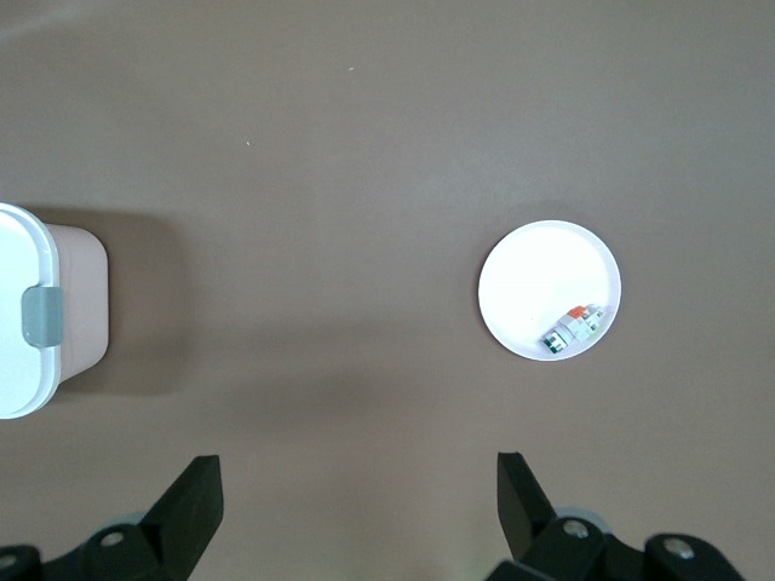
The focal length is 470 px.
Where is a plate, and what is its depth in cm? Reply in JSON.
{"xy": [550, 266], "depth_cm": 62.0}
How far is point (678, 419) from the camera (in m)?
0.639
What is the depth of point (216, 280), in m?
0.643
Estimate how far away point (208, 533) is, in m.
0.137
